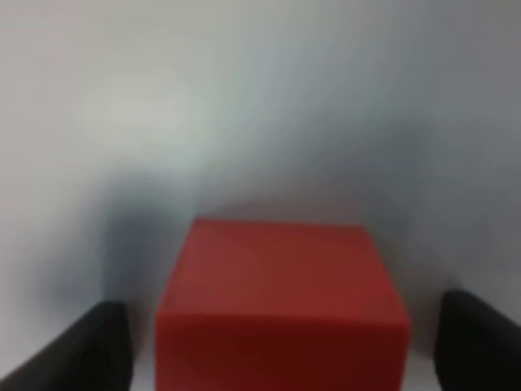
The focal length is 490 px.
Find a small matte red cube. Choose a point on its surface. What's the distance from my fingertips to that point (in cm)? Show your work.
Where the fingertips would meet: at (277, 324), depth ≈ 12.0 cm
Small matte red cube: at (281, 302), depth ≈ 8.3 cm
Forward = object depth - fingertip depth = 8.3 - 12.0 = -3.7 cm
Right of the fingertips ≈ -0.1 cm
Down from the fingertips ≈ -1.3 cm
Distance = sqrt(forward^2 + right^2 + down^2) = sqrt((-3.7)^2 + (-0.1)^2 + (-1.3)^2) = 3.9 cm
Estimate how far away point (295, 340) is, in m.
0.08
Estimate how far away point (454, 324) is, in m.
0.11
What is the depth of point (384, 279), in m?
0.09
